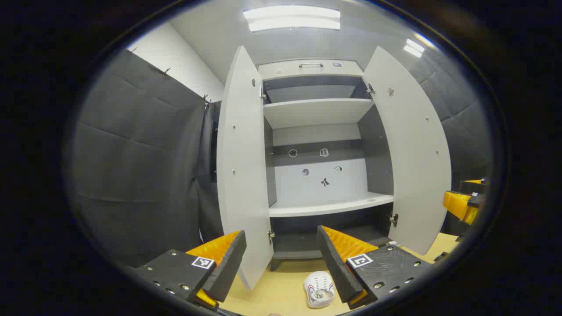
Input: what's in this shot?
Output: A fisheye wrist view of a tall white cabinet with its doors open, a white shoe on the floor in front, and black and orange gripper fingers at the bottom.
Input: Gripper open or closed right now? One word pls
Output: Open
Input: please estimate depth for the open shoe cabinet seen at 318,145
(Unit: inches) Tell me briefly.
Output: Roughly 27.0 inches.
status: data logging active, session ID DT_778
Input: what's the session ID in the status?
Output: The session ID is DT_778.
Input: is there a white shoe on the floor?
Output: Yes, a white shoe.
